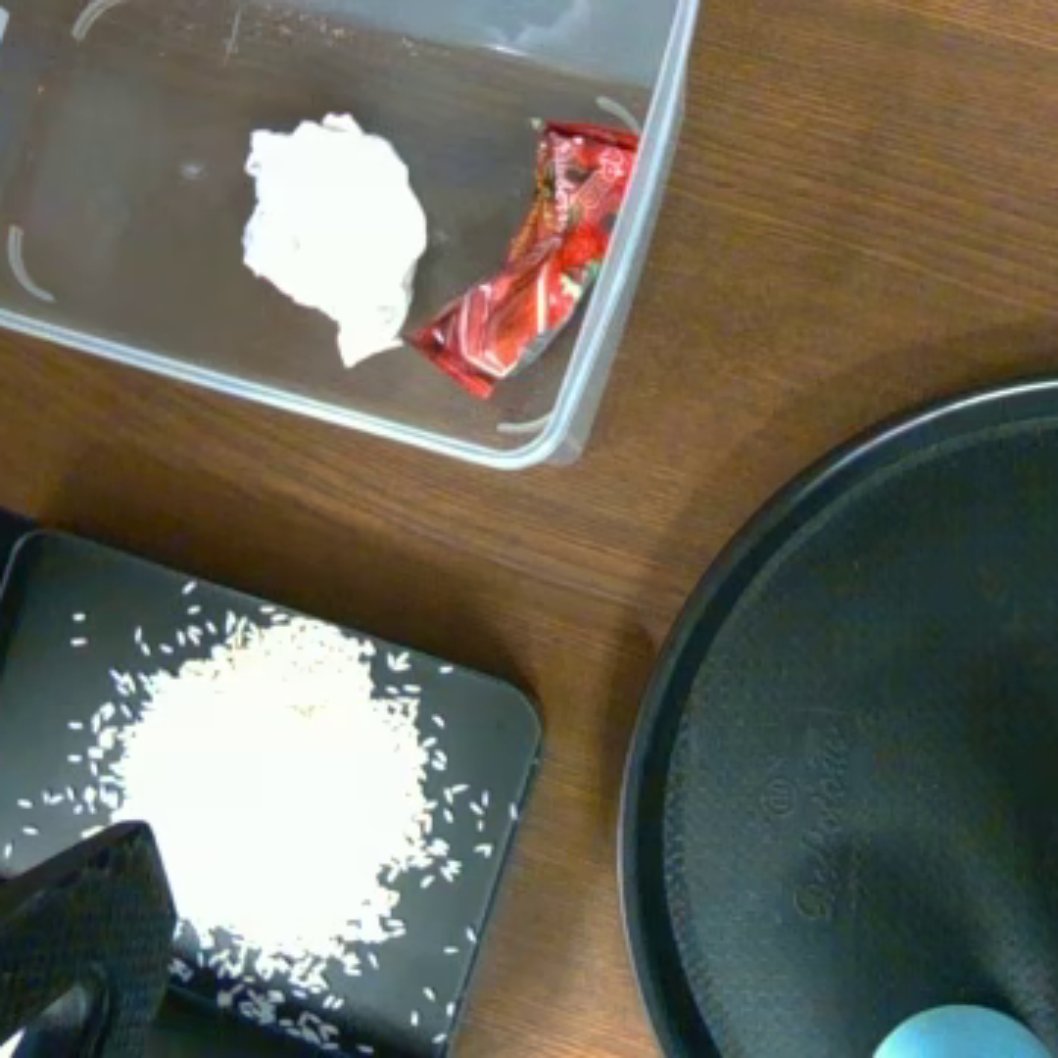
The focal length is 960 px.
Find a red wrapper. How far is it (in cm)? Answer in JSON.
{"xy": [498, 324], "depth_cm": 37.5}
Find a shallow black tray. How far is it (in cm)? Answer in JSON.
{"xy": [1053, 621], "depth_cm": 37.0}
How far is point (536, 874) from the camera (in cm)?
39.0
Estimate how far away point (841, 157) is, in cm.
39.6
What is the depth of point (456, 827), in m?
0.390
